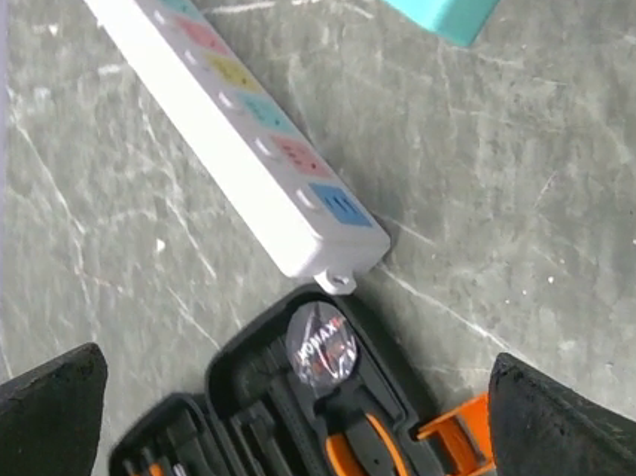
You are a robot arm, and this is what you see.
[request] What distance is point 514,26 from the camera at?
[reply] 13.4 in.
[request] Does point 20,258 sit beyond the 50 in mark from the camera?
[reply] No.
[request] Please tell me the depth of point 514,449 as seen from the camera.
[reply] 4.9 in.
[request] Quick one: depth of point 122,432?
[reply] 22.1 in.
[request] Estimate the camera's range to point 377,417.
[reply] 14.2 in.
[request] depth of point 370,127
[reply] 15.6 in.
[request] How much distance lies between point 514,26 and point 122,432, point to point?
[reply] 17.8 in.
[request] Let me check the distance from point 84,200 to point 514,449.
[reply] 21.1 in.
